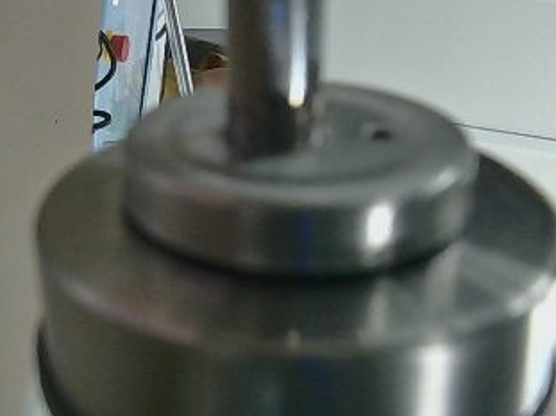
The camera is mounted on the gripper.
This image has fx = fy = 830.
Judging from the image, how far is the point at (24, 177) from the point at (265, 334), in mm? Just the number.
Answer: 332
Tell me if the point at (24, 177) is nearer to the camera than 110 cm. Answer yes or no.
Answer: Yes
